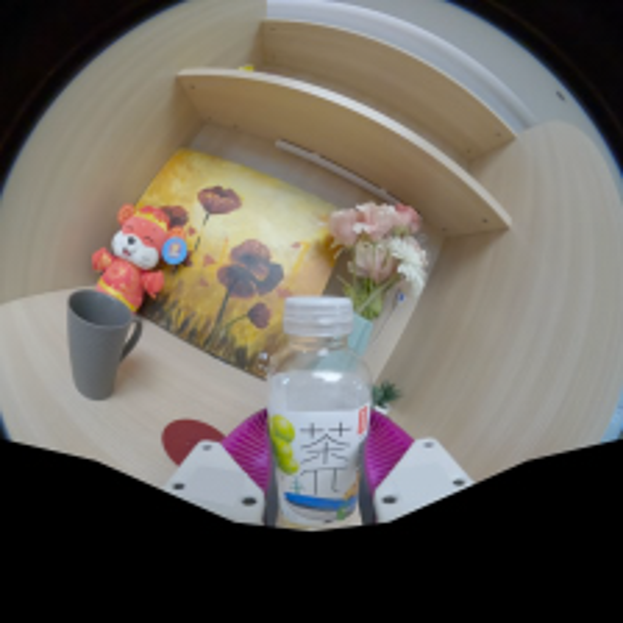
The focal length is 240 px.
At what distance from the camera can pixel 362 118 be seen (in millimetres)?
290

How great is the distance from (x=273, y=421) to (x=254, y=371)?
0.370m

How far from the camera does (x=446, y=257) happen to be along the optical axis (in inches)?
21.10

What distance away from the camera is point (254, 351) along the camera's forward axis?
463 mm

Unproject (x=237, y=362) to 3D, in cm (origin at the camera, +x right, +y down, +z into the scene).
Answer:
(-14.6, 10.3, 45.6)

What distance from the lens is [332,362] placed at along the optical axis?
112mm

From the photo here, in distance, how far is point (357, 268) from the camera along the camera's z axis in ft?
1.445

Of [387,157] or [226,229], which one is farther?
[226,229]

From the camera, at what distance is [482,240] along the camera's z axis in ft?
1.336

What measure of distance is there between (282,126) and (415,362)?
594 mm

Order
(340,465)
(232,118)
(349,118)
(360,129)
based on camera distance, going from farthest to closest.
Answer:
(232,118) → (360,129) → (349,118) → (340,465)

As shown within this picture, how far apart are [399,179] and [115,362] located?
1.853 feet

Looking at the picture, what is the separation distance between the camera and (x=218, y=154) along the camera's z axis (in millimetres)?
493

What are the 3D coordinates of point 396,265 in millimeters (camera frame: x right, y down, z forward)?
(148, -79, 408)

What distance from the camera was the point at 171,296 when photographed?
0.436 m

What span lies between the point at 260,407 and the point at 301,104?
1.735 feet

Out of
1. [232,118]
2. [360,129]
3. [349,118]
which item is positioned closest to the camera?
[349,118]

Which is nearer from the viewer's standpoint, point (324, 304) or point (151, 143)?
point (324, 304)

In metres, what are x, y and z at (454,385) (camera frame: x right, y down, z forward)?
(0.240, 0.126, 0.345)

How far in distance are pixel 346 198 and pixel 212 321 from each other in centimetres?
40.9

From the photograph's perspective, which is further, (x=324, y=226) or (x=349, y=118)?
(x=324, y=226)

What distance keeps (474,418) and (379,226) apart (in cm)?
33.3

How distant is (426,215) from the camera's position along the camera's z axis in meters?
0.522
